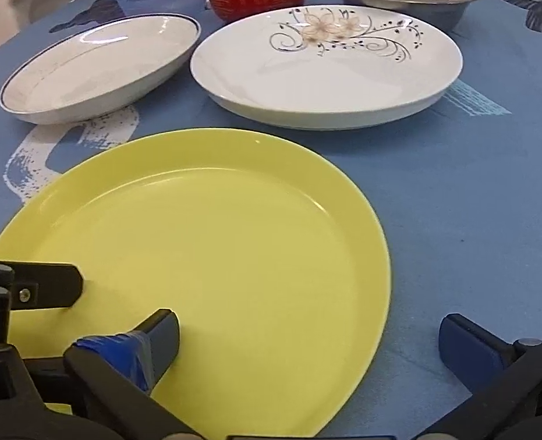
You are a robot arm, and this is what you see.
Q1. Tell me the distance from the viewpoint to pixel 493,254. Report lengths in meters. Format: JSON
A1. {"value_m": 0.176}

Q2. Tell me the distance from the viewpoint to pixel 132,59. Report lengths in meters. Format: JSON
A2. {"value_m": 0.347}

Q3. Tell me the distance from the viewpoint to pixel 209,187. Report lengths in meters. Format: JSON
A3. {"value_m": 0.224}

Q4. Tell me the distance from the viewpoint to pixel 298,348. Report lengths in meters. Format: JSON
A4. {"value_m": 0.154}

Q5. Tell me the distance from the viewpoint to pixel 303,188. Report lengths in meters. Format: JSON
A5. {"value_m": 0.210}

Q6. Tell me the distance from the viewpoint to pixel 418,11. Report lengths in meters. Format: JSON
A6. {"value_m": 0.306}

